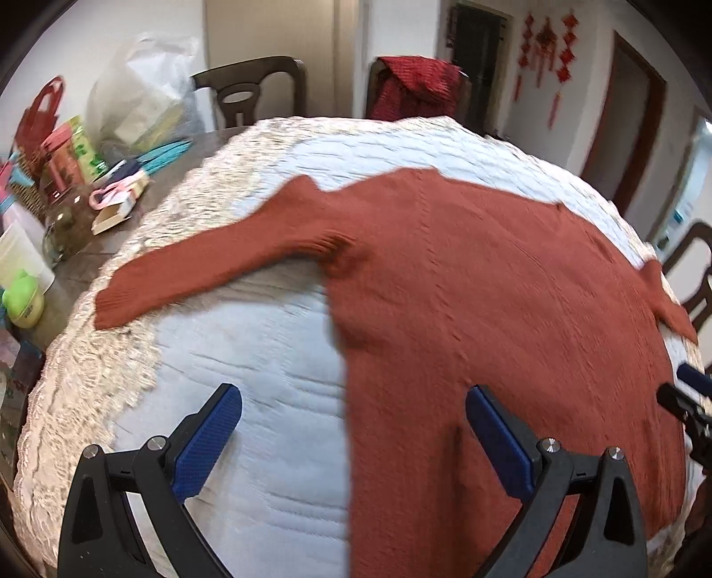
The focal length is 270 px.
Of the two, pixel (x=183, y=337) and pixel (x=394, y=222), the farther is pixel (x=394, y=222).
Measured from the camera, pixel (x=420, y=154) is 14 inches away.
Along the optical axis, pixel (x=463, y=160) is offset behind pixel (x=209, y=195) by 3 inches.
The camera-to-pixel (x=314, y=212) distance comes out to 8 inches.
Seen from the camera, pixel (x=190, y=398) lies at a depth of 5 inches.
